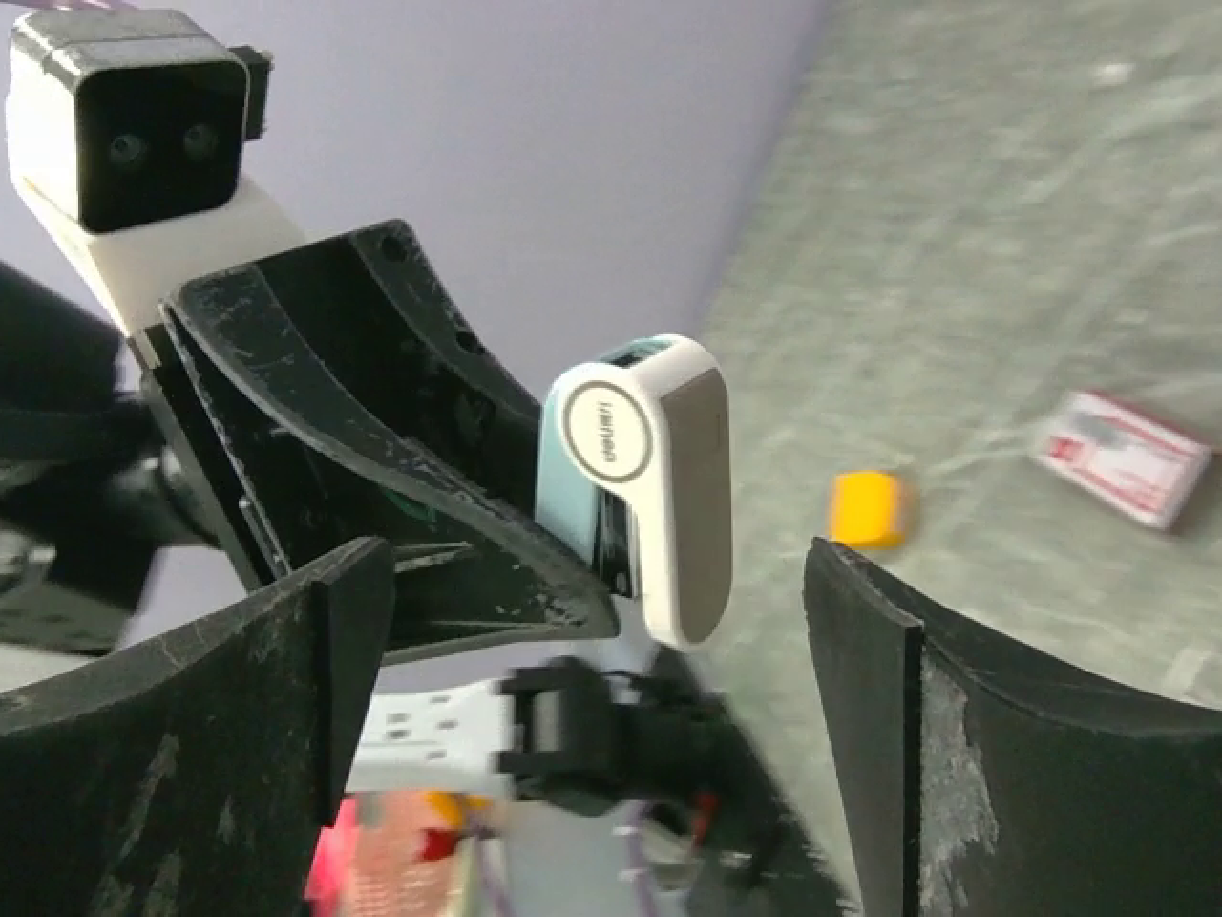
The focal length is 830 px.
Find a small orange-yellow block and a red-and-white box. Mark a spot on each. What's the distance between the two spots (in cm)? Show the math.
Small orange-yellow block: pixel (869, 501), depth ≈ 47.0 cm
Red-and-white box: pixel (1106, 447), depth ≈ 35.0 cm
Gap across the image ≈ 7.3 cm
Depth gap = 47.0 - 35.0 = 12.0 cm
Total distance = sqrt(gap across the image^2 + depth gap^2) = sqrt(7.3^2 + 12.0^2) = 14.0 cm
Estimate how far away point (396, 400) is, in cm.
22.1
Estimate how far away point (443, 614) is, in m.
0.197
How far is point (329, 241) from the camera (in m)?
0.214
